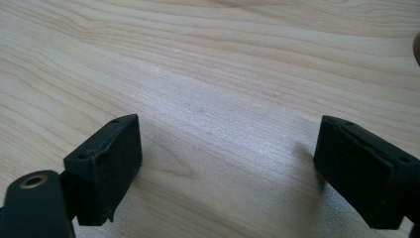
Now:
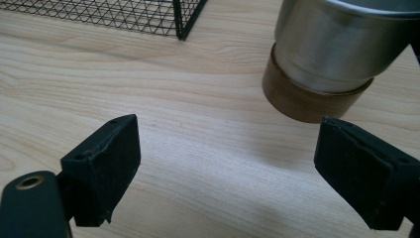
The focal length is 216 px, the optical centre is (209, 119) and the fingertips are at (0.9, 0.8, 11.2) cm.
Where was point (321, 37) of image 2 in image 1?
out of view
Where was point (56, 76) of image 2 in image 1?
[138, 21]
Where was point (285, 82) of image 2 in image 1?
out of view
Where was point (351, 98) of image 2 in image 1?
out of view
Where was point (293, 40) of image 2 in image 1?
out of view
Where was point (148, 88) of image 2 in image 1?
[258, 46]
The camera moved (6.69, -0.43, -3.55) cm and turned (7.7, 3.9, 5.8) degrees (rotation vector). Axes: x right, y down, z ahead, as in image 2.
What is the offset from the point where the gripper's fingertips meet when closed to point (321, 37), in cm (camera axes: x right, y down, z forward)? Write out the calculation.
Same point in image 1: out of view, so can't triangulate
Estimated depth: about 10.6 cm
Right of the camera = (x - centre x) * depth / focal length = (321 - 209) * 10.6 / 216 = 5.5 cm
Down from the camera = (y - centre y) * depth / focal length = (37 - 119) * 10.6 / 216 = -4.0 cm
From the fingertips = (right, down, depth) - fingertips = (5.5, -4.0, 10.6) - (0.9, 0.8, 11.2) = (4.6, -4.8, -0.6) cm
Would closing now pinch that exact spot? no
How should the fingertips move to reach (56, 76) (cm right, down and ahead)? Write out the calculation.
Same point in image 1: (138, 21)
Lens distortion: small
Corrected for the turn = (138, 21) rotated by (-7.7, -3.9, -5.8) degrees = (117, 60)
Parallax in x = 117 - 56 = 61 px
Pixels from centre = 117 - 209 = -92 px
Depth = (focal length * move right - pixels from centre * move ahead) / parallax = (216 * 6.69 - (-92) * (-3.55)) / 61 = (1445.04 - 326.6) / 61 = 1118.44 / 61 = 18.3 cm
Right of the camera = (x - centre x) * depth / focal length = (56 - 209) * 18.3 / 216 = -13.0 cm
Down from the camera = (y - centre y) * depth / focal length = (76 - 119) * 18.3 / 216 = -3.6 cm
From the fingertips = (right, down, depth) - fingertips = (-13.0, -3.6, 18.3) - (0.9, 0.8, 11.2) = (-13.9, -4.4, 7.1) cm
Would closing now pinch that exact spot? no
